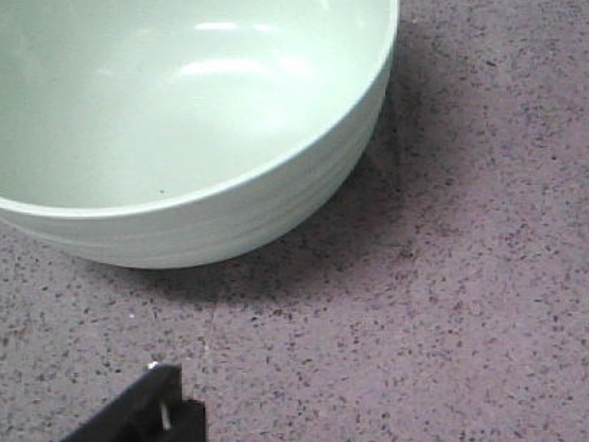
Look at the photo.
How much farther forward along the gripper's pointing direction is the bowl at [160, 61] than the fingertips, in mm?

280 mm.

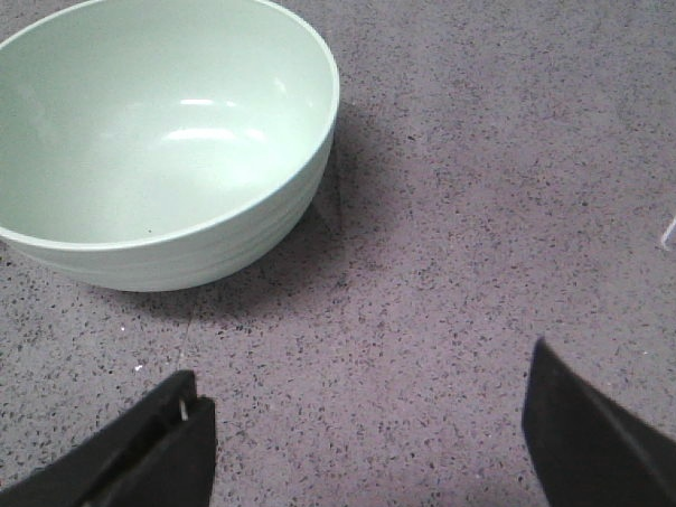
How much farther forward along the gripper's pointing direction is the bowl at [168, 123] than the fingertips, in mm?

279 mm.

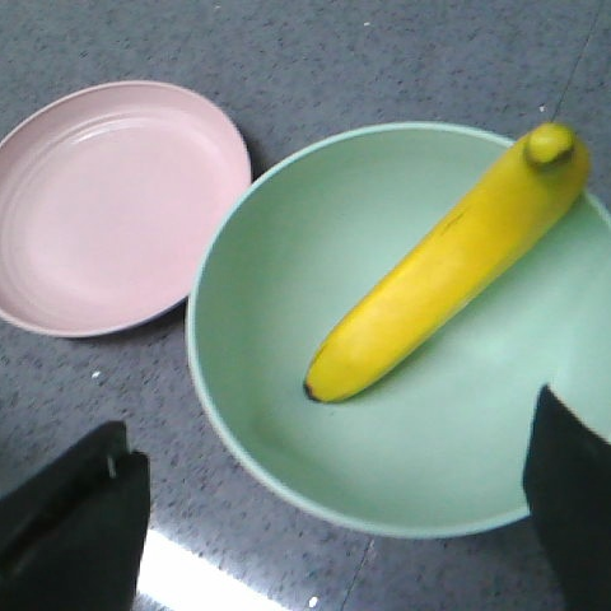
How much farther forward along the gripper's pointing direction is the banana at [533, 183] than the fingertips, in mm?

156 mm.

